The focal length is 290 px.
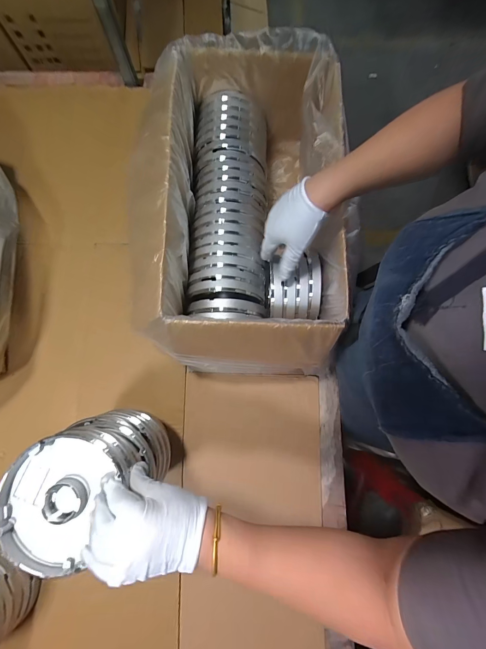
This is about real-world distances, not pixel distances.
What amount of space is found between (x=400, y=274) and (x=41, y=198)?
0.710 meters

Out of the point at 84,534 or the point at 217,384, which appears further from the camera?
the point at 217,384

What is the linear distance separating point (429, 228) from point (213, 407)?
451 millimetres

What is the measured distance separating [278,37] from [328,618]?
2.376 ft

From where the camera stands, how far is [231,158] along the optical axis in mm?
499

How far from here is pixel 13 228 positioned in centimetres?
49.1

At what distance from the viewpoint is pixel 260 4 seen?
744 mm

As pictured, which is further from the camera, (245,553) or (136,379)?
(136,379)

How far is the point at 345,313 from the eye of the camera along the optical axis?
0.395 m

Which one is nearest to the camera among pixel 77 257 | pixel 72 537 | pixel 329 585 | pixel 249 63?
pixel 329 585

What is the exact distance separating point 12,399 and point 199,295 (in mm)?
425

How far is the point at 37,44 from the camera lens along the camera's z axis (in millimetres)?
683

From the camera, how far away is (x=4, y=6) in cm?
61.5

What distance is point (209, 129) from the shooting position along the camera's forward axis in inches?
20.15

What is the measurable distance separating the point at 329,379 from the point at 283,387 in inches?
3.77

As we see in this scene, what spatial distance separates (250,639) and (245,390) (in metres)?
0.423

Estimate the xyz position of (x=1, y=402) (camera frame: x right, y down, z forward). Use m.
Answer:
(-0.454, 0.146, 0.550)

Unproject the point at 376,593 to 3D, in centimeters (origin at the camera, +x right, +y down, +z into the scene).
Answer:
(12.0, 24.3, 26.5)

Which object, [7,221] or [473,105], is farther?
[7,221]

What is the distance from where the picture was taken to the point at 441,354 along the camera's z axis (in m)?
0.225

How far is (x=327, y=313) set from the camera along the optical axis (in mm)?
454

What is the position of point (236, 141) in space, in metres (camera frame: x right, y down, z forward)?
(-0.011, -0.312, 0.501)

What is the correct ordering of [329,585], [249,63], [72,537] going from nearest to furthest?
[329,585] < [72,537] < [249,63]
